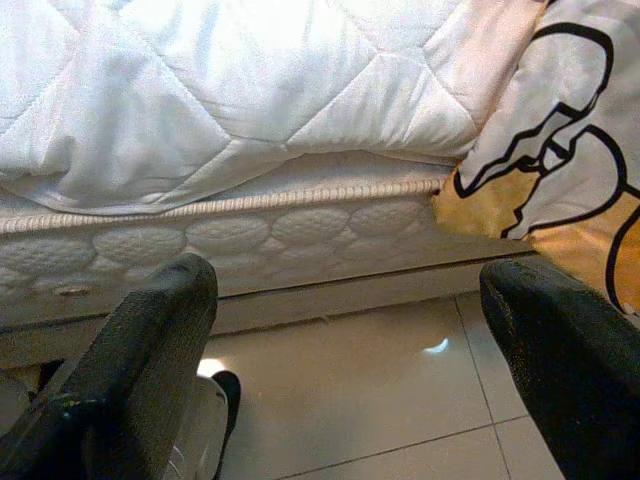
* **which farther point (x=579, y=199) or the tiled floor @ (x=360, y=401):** tiled floor @ (x=360, y=401)
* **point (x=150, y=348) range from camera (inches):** 2.5
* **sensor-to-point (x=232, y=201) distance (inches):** 12.2
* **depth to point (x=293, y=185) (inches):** 12.4
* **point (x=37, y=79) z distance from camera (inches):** 8.7
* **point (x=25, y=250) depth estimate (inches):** 11.9
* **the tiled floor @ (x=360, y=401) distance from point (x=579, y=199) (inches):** 20.5
